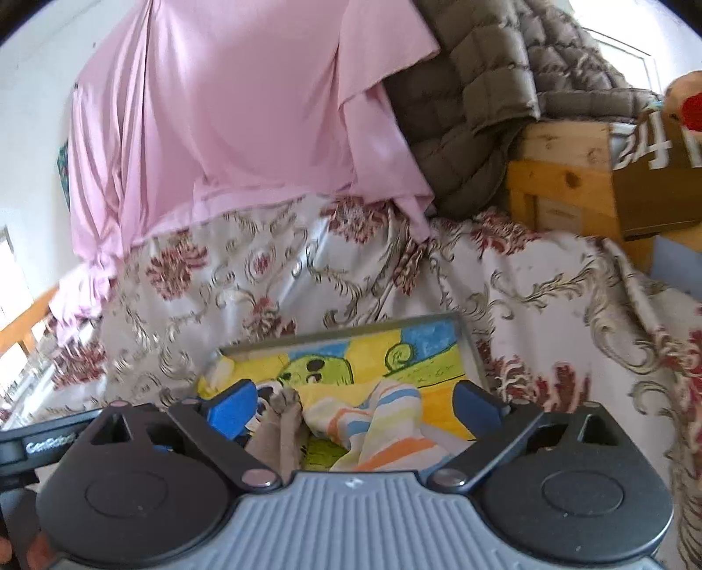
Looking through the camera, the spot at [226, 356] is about 45.6 cm away.
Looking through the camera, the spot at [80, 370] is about 43.1 cm away.
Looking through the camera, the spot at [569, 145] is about 37.0 cm away.
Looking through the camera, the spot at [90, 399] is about 38.8 cm away.
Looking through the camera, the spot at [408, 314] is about 48.0 cm away.
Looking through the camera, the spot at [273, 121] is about 79.3 cm away.
